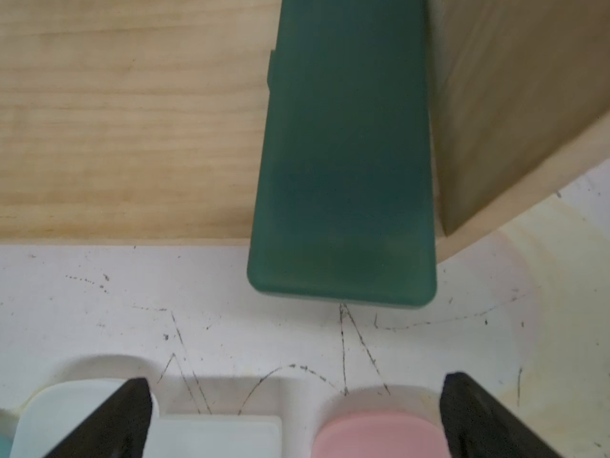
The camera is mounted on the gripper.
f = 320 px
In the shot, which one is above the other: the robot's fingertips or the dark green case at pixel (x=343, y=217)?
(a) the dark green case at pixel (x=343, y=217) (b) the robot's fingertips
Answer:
(a)
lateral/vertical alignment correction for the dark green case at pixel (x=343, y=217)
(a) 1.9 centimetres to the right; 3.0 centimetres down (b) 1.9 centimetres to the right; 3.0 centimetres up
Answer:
(b)
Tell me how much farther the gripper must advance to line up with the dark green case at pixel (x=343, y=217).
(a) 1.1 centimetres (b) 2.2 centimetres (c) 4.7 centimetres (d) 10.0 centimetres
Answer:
(c)
